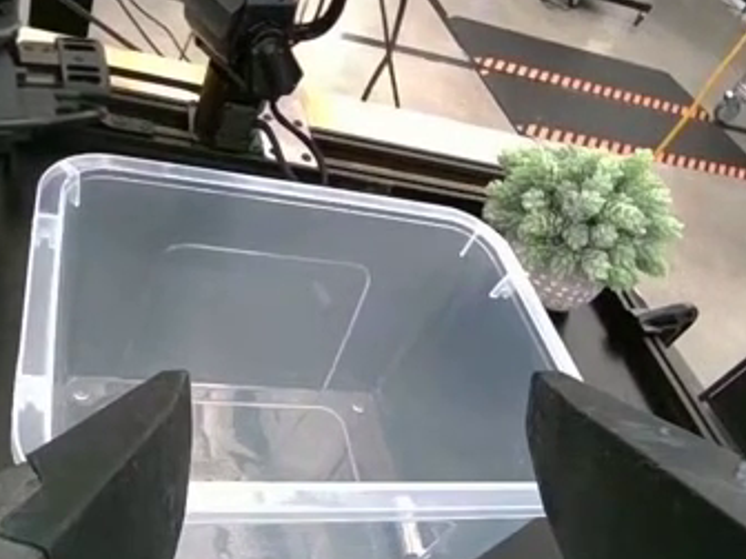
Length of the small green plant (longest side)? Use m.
0.152 meters

